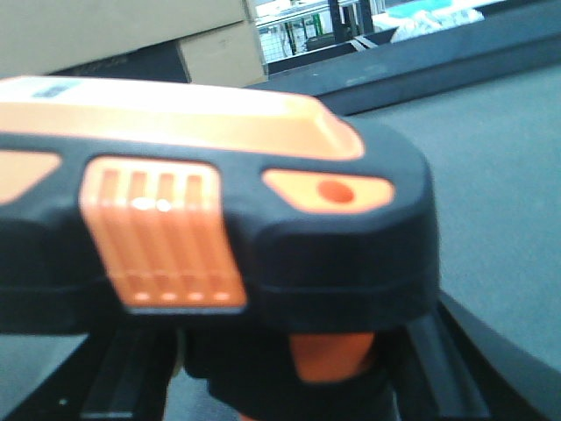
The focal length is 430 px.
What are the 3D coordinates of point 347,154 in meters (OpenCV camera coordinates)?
(0.011, -0.007, 0.072)

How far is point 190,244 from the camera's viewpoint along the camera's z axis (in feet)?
0.212

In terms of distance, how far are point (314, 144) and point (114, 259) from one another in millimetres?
36

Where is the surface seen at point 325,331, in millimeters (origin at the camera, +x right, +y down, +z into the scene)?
(6, 21, 67)

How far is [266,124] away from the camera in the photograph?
0.252 feet

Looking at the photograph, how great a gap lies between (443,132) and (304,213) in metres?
0.491

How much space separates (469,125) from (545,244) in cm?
24.7

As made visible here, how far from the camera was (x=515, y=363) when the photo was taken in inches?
2.76

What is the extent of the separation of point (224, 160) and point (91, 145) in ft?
0.068

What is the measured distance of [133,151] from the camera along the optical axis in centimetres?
6.8

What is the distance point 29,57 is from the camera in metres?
0.644

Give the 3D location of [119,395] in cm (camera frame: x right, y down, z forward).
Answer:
(-3.0, 3.6, 7.9)

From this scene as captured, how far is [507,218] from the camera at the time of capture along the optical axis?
33.0 centimetres

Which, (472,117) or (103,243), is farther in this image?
(472,117)

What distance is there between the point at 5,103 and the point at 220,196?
44 mm

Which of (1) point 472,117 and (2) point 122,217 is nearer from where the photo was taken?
(2) point 122,217

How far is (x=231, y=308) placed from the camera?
70mm

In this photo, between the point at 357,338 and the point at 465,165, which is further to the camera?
the point at 465,165

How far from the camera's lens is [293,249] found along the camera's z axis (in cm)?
6.0

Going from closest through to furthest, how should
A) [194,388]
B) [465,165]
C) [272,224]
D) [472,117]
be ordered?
[272,224] → [194,388] → [465,165] → [472,117]

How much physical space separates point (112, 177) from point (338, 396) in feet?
0.217

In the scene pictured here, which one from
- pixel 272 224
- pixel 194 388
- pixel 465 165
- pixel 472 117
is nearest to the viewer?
pixel 272 224

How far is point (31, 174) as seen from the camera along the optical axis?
62 millimetres
